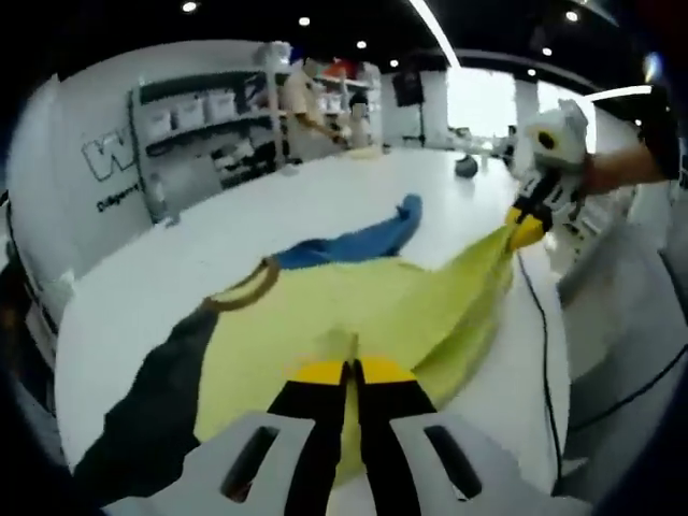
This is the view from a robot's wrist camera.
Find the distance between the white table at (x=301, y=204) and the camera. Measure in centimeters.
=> 63 centimeters
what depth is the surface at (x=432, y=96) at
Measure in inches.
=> 155 inches
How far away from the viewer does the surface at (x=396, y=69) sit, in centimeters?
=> 385 centimeters
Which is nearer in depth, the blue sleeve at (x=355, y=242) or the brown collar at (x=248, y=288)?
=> the brown collar
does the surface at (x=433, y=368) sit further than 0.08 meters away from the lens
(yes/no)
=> yes
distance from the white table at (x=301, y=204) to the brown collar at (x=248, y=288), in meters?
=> 0.37 meters
